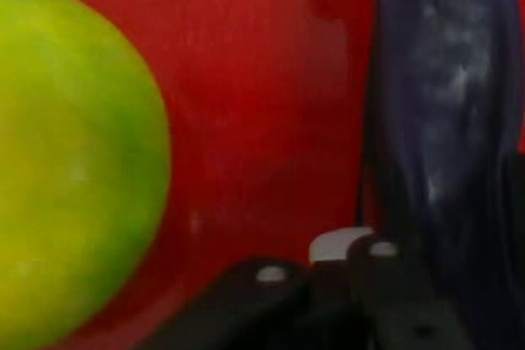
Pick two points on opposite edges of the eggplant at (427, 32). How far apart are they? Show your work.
Real span ≈ 2.8 cm
Opposite edges: (374, 36), (522, 27)
Span in the image = √((522 − 374)² + (36 − 27)²) = 148 px
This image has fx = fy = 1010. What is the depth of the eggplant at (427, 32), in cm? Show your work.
Distance from the camera = focal length × real span / span in the image = 1010 × 2.8 / 148 = 19.1 cm
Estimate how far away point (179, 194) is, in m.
0.258
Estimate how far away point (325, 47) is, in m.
0.264
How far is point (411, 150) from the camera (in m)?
0.189
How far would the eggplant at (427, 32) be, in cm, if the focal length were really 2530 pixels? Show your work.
Distance from the camera = focal length × real span / span in the image = 2530 × 2.8 / 148 = 47.9 cm
